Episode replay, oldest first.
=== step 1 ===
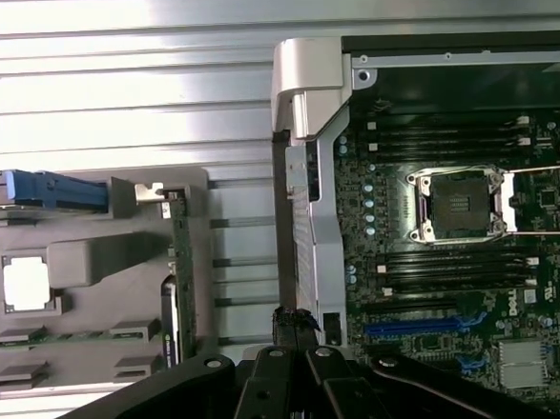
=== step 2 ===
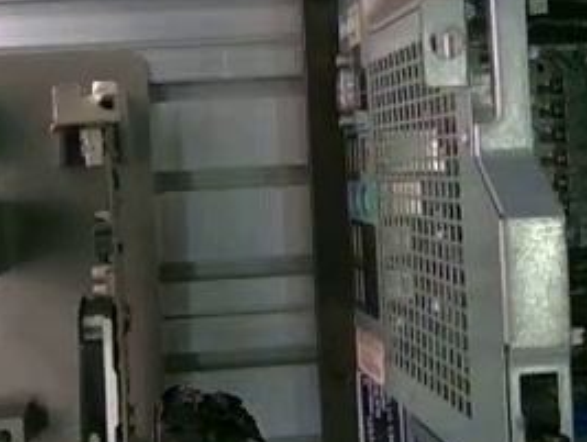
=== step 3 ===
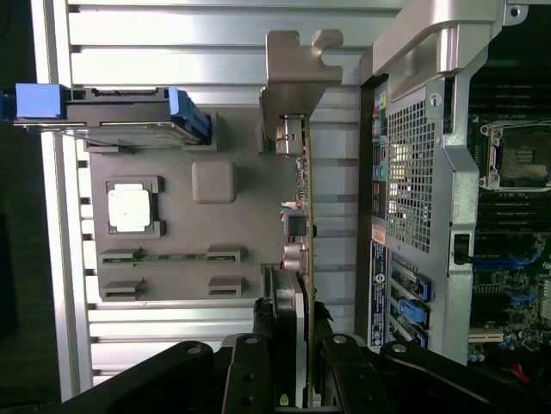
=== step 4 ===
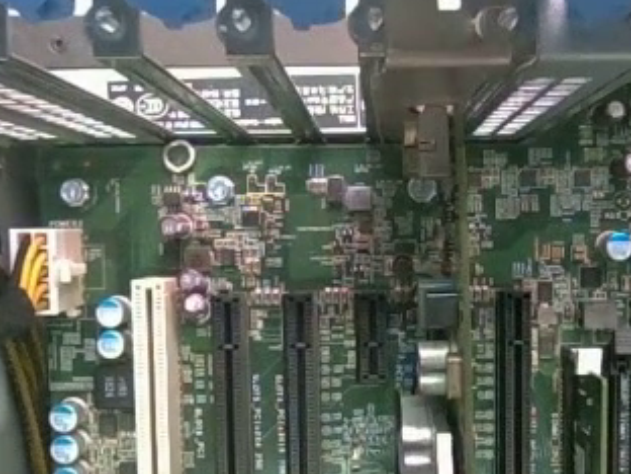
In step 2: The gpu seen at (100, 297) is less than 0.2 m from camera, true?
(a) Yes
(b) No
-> b
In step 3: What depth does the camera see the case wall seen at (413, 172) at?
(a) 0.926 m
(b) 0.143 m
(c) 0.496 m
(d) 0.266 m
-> d
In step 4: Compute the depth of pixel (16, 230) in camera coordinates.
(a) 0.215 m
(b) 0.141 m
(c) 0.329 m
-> a
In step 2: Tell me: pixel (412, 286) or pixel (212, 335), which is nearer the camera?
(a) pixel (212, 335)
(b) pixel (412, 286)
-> b
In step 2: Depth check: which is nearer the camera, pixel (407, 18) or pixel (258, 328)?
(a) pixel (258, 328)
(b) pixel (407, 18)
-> b
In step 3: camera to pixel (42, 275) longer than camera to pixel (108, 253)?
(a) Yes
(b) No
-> a
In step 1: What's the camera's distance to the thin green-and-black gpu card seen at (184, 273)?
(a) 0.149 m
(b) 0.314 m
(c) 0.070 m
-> b
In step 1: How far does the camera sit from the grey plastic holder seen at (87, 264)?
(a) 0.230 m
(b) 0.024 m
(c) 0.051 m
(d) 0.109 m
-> a
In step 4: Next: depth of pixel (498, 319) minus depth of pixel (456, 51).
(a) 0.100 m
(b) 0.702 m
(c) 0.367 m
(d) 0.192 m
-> a
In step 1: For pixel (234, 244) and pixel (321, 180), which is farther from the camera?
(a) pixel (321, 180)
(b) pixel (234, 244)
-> b
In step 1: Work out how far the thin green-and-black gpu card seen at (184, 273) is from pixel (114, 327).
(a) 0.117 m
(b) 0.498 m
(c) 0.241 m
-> a
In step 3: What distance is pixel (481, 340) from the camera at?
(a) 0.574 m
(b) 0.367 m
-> b
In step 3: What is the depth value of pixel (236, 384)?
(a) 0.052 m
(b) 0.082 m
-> b
